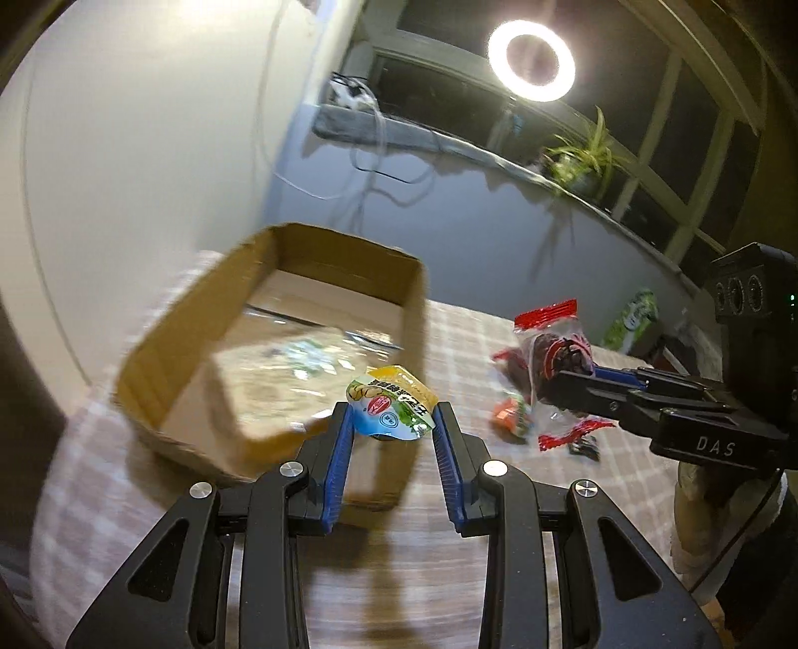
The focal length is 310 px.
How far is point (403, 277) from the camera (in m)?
0.326
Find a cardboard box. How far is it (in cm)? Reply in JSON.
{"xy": [328, 278], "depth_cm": 33.8}
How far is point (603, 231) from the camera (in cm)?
70.5
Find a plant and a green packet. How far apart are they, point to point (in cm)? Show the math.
Plant: pixel (574, 161), depth ≈ 59.5 cm
Green packet: pixel (392, 404), depth ≈ 11.2 cm
Gap in the image plane ≈ 65.5 cm
Depth gap = 59.5 - 11.2 = 48.3 cm
Total distance = √(gap in the image plane² + depth gap²) = √(65.5² + 48.3²) = 81.4 cm
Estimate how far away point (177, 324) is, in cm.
17.2
